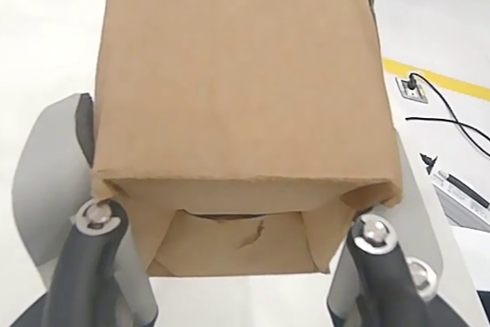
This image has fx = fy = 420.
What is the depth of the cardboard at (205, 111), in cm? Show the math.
Real size ~ 7.2 cm
Endpoints: (94, 108), (390, 116)
Size in pixels = sqrt((390 - 94)**2 + (116 - 108)**2) = 296 px
Distance from the camera = focal length * real size / size in pixels = 420 * 7.2 / 296 = 10.2 cm
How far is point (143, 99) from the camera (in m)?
0.096
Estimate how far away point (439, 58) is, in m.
1.975
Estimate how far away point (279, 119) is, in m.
0.100
